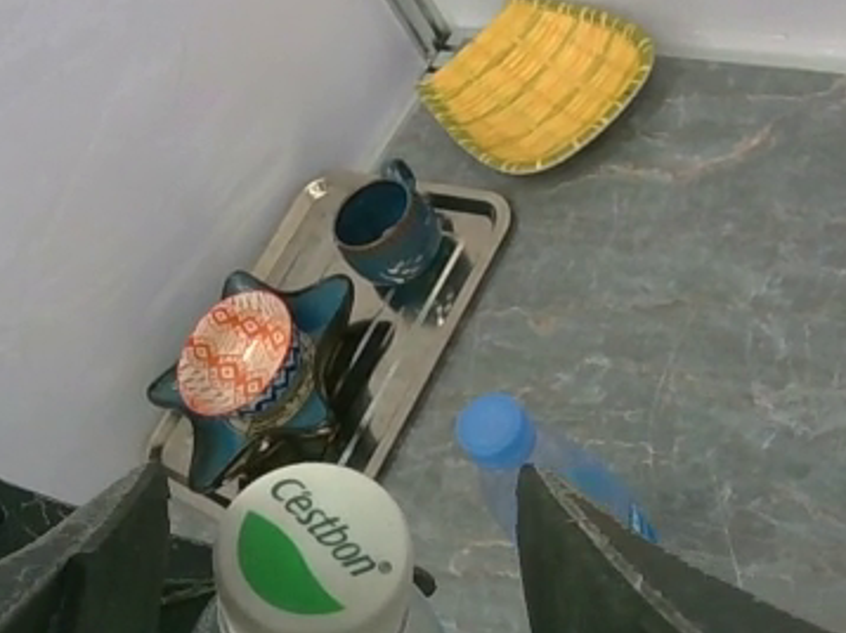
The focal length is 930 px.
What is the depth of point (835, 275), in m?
0.605
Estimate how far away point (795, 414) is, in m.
0.575
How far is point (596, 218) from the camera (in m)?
0.729
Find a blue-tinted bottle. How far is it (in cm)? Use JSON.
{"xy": [497, 435], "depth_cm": 41.7}
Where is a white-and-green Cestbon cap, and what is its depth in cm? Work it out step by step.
Location: (315, 542)
Opposite edges: (216, 575), (410, 575)
Size in the image = 410 − 216 = 194 px
Actual size ≈ 3.1 cm
Depth = focal length × actual size ÷ size in the image = 930 × 3.1 ÷ 194 = 14.9 cm
